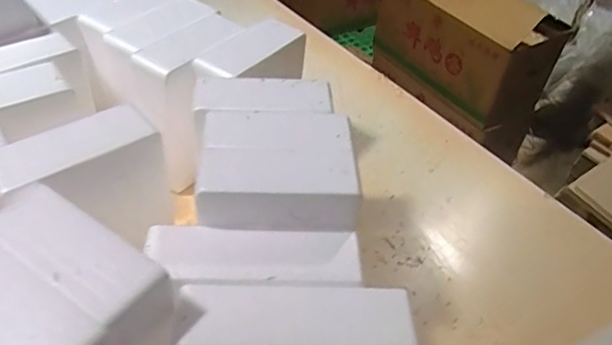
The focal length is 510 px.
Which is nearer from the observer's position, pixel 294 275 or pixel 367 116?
pixel 294 275

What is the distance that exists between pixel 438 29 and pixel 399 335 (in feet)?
4.907

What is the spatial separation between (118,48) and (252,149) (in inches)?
11.79

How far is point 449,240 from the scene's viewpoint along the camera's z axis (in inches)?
33.74

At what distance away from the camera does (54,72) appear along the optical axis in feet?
2.279

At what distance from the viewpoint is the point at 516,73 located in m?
1.685

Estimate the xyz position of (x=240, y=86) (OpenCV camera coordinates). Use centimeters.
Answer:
(-8.8, -11.6, 69.0)

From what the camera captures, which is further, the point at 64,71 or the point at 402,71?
the point at 402,71

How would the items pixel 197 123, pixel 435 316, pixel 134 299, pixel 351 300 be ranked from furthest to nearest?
pixel 435 316
pixel 197 123
pixel 351 300
pixel 134 299

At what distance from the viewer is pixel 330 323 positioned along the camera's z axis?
1.808 feet

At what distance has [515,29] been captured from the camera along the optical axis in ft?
5.147

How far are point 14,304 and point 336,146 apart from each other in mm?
365

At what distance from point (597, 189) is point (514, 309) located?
3.700 feet

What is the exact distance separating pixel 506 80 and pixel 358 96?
814 mm

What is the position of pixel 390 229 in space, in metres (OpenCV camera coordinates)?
(0.141, 0.095, 0.851)

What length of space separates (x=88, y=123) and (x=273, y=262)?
28.2 centimetres

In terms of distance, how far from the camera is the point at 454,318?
2.440ft

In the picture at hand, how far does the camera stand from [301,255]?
56.9cm

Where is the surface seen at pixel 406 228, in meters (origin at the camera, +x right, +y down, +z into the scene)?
(0.169, 0.095, 0.863)

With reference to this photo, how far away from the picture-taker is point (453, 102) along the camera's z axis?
190.5 cm

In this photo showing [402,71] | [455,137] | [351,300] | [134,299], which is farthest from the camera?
[402,71]

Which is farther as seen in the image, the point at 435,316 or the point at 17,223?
the point at 435,316

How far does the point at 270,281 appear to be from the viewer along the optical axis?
0.544m
